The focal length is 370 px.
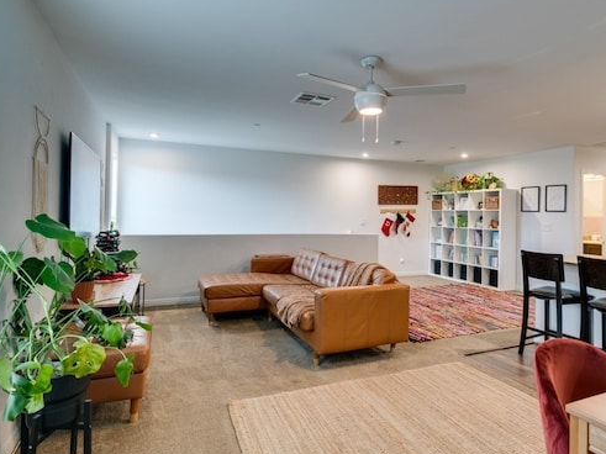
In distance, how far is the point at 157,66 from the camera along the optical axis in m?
3.14

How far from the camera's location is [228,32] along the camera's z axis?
2505 mm

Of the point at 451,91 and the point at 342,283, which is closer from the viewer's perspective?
the point at 451,91

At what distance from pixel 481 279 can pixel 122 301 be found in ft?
21.7

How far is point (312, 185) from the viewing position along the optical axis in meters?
7.46

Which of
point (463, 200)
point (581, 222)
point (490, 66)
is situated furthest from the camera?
point (463, 200)

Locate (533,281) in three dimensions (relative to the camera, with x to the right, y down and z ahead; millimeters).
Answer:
(2746, 649, 4309)

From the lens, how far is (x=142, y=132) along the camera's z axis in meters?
5.82

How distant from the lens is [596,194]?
24.0ft

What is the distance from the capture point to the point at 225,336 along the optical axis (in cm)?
412

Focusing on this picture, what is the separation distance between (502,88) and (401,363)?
2.68 m

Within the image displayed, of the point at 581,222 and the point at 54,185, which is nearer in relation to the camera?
the point at 54,185

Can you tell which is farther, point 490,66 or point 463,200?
point 463,200

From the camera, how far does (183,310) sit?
5.17 m

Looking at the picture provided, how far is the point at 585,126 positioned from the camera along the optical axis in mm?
4477

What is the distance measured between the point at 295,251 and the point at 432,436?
4014 millimetres

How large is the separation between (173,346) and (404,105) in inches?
136

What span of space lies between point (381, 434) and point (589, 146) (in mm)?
6020

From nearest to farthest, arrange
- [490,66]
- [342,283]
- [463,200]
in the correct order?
[490,66], [342,283], [463,200]

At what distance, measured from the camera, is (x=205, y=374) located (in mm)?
3152

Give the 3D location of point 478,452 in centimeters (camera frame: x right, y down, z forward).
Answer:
(98, 125, 205)

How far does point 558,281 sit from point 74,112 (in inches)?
177

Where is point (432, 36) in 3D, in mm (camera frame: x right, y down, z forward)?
(874, -1281, 2424)
